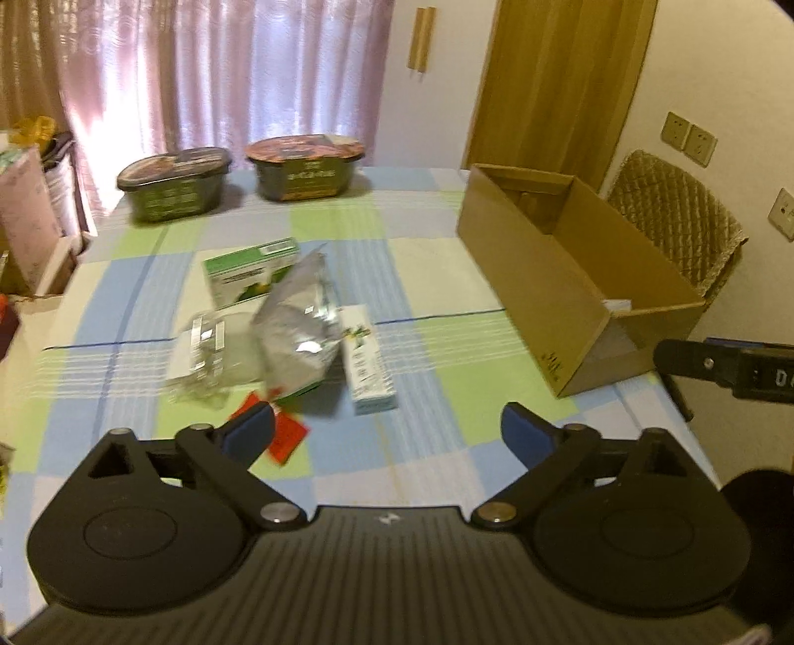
[request] Which of the foil pouch or the brown cardboard box at (555, 251) would a compact lightbox more easily hold for photographing?
[reply] The foil pouch.
[request] If only a small patch of counter is free, is the foil pouch the better one to put there rather than the brown cardboard box at (555, 251)?
[reply] Yes.
[request] If this photo were flipped top to bottom, which half would the brown cardboard box at (555, 251) appear in, right or left?
[reply] Right.
